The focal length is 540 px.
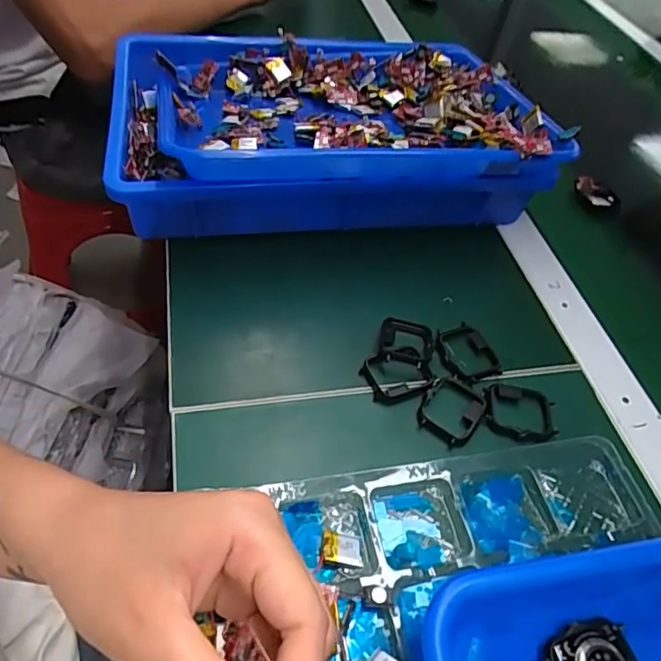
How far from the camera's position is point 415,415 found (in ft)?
1.159

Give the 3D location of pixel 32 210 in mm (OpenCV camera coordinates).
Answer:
(-567, -229, 999)

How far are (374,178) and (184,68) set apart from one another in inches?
10.43

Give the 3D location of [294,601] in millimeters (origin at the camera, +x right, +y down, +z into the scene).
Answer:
(-12, 86, 173)

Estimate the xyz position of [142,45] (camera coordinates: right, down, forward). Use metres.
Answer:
(-0.188, -0.285, 0.523)

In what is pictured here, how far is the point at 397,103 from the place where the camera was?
0.495 m

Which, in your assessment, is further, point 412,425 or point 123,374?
point 123,374

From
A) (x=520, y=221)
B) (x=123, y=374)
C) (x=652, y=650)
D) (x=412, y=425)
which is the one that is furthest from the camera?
(x=123, y=374)

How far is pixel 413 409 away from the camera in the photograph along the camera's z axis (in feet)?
1.168

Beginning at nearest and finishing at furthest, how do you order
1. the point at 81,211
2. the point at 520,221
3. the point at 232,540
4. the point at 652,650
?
the point at 232,540 → the point at 652,650 → the point at 520,221 → the point at 81,211

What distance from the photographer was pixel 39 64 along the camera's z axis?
0.790 m

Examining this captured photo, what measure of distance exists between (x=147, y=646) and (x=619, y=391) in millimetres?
351

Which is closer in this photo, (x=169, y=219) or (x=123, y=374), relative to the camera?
(x=169, y=219)

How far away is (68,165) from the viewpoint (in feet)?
2.979

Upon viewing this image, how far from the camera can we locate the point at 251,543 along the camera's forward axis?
0.178m

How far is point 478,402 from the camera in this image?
1.181 ft

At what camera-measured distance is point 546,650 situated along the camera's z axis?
0.250m

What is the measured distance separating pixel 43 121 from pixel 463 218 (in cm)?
72.1

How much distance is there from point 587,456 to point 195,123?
0.390m

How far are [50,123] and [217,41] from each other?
17.78 inches

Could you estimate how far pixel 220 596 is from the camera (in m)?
0.215

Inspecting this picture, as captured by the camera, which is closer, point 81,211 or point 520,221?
point 520,221

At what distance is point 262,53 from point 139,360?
1.592ft
